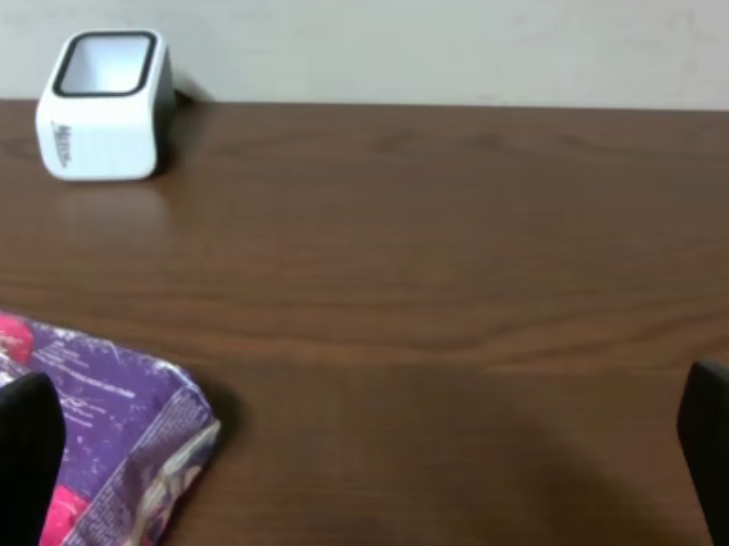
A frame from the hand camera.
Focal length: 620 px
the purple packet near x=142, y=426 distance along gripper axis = 9.4 cm
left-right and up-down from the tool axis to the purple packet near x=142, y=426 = 7.9 cm to the left / 9.3 cm down
